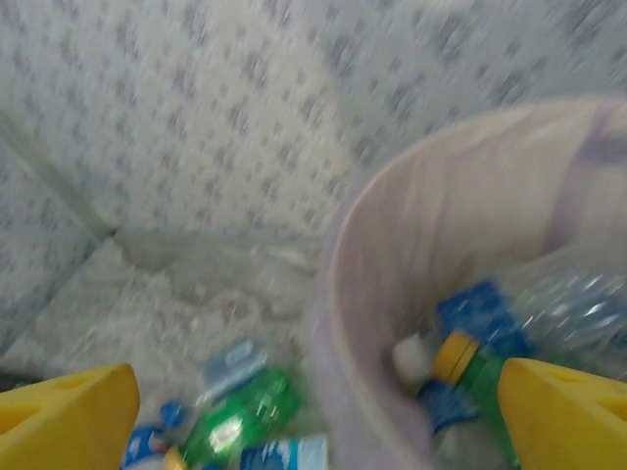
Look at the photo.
Question: Which way, left or right, should the orange cap near 458,350 be dragged across the image to reach the bright blue label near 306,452?
A: left
B: right
Answer: A

Question: Using the bright blue label as the baseline, is the orange cap near 458,350 closer to the camera or farther from it?
A: farther
B: closer
Answer: B

Question: Is the orange cap near 458,350 located up or down from the bright blue label, as seen in the picture?
A: up
B: down
Answer: A

